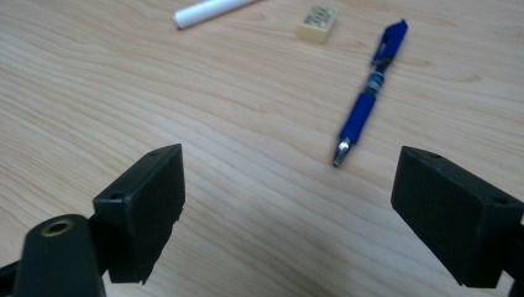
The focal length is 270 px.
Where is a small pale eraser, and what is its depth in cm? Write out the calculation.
Pixel: (313, 30)
Endpoints: (304, 17), (331, 28)
Size in the image = √((331 - 304)² + (28 - 17)²) = 29 px
Actual size ≈ 2.2 cm
Depth = focal length · actual size / size in the image = 270 · 2.2 / 29 = 20.5 cm
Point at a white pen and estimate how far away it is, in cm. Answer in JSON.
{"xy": [199, 15], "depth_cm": 21.8}
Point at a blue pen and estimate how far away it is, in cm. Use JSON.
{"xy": [396, 31], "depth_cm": 19.9}
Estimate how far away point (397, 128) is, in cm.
16.3
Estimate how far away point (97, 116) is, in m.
0.171
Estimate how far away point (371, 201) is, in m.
0.138
